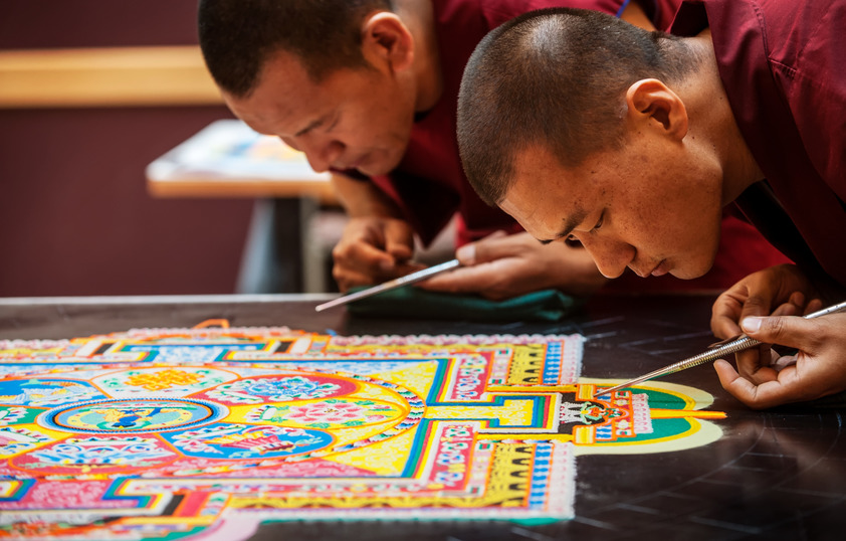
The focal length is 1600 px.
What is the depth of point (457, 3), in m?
1.635
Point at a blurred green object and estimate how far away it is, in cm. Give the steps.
Pixel: (465, 305)
Edges: (347, 305), (578, 307)
Span in pixels = √((578 − 347)² + (307 − 305)²) = 231 px
Physical span ≈ 23.0 cm
Depth = focal length × physical span ÷ span in pixels = 1600 × 23.0 ÷ 231 = 159.3 cm
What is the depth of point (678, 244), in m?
1.334
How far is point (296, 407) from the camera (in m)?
1.338
